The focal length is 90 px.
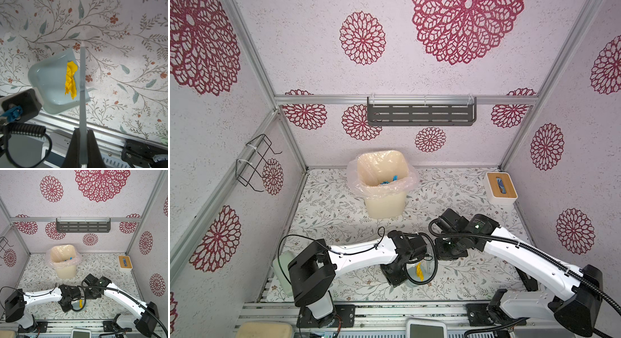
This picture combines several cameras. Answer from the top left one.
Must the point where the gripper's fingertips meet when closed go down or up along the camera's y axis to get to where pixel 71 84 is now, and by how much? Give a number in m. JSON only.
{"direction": "up", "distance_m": 0.048}

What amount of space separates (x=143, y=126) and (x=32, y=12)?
0.365 metres

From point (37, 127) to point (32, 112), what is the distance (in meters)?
0.030

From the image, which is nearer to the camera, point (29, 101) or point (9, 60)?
point (29, 101)

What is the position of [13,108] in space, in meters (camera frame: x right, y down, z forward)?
(-0.077, 0.025, 0.103)

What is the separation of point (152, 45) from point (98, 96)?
0.483ft

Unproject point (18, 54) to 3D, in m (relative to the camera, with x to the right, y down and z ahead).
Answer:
(-0.177, -0.075, 0.253)

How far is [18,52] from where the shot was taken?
0.250 meters

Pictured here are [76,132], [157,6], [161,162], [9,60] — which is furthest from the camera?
[9,60]

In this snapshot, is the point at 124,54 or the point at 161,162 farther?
the point at 161,162

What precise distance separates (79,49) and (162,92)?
0.198 meters

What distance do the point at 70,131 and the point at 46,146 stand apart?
7.6 cm

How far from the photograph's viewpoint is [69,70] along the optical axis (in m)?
0.221

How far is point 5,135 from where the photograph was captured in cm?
8.9

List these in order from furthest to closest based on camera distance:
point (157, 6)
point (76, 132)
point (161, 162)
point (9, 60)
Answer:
point (9, 60) → point (161, 162) → point (157, 6) → point (76, 132)

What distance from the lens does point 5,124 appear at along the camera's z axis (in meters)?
0.089

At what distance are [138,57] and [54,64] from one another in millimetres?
191

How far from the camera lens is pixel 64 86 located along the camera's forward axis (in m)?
0.248

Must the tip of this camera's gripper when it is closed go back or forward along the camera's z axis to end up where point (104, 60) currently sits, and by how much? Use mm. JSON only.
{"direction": "forward", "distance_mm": 111}

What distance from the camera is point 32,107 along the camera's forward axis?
116 mm

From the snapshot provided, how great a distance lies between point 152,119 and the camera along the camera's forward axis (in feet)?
0.734

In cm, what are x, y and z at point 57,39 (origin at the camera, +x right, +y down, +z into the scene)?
(-6.2, -9.7, 21.6)

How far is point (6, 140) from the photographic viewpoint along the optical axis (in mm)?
93

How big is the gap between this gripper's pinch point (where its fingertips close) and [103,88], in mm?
146

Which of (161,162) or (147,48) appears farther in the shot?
(161,162)

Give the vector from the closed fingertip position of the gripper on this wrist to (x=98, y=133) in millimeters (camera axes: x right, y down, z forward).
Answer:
(41, 86, 179)

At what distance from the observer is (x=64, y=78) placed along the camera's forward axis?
0.792 feet
